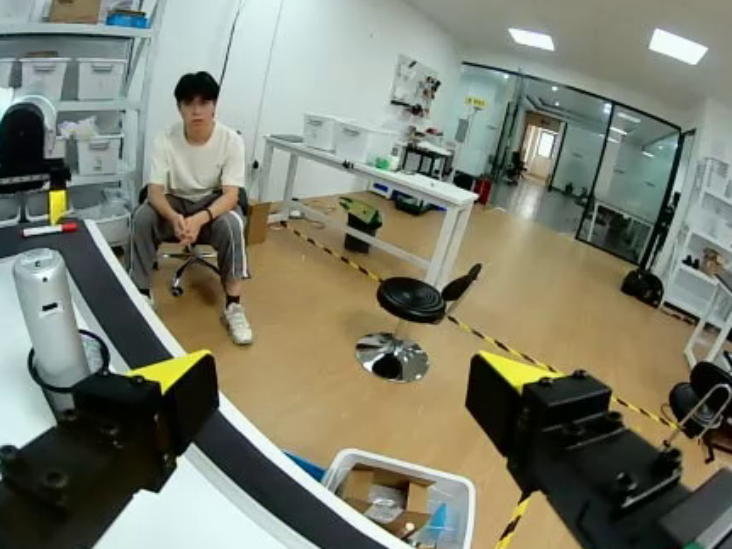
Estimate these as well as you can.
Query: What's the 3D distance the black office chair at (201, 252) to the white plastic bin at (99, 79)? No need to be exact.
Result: 1.21 metres.
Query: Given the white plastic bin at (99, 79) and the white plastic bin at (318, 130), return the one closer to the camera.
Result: The white plastic bin at (99, 79).
